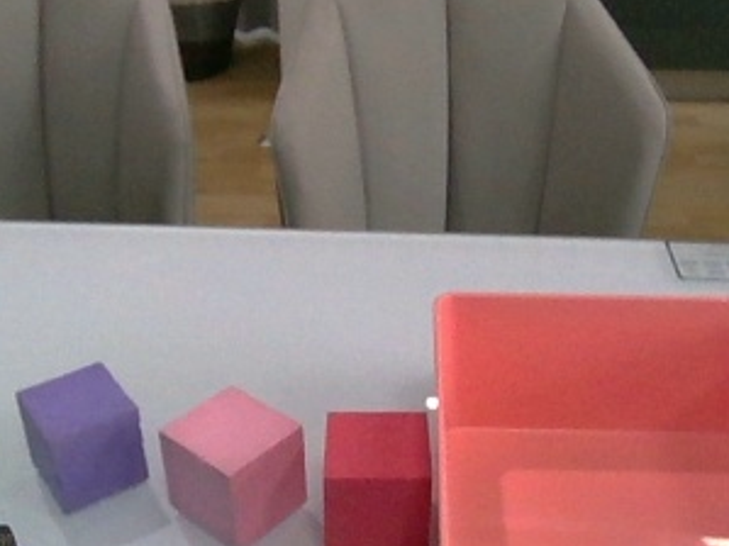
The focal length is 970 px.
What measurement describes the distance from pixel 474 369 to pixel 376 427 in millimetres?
98

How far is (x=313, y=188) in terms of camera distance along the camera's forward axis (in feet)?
3.518

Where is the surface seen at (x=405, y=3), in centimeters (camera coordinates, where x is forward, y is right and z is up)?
(115.7, 4.8, 31.1)

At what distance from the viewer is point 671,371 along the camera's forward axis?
62.2 cm

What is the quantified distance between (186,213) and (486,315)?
0.630 metres

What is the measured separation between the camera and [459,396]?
63.9 centimetres

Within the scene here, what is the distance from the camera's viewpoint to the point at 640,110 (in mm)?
1122

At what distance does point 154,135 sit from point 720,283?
2.122ft

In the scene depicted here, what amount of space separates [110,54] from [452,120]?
41.0cm

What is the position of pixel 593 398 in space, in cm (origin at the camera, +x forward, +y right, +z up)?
(63.5, 15.0, -8.3)

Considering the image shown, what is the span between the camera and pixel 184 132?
1.138 meters

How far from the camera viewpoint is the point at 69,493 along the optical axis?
576mm

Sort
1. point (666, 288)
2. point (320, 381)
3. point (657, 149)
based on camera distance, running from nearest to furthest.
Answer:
point (320, 381) → point (666, 288) → point (657, 149)

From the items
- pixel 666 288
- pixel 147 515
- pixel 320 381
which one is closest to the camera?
pixel 147 515

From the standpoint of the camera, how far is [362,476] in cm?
52.1

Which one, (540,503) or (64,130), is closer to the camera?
(540,503)

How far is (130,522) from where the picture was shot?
0.578 metres

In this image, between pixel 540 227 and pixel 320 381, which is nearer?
pixel 320 381

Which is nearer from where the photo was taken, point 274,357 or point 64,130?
point 274,357

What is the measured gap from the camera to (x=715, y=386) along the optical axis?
24.67 inches

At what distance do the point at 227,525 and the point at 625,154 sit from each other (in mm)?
753

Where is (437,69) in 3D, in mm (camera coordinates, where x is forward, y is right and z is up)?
(1175, 86, 239)

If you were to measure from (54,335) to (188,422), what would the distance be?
0.820 feet
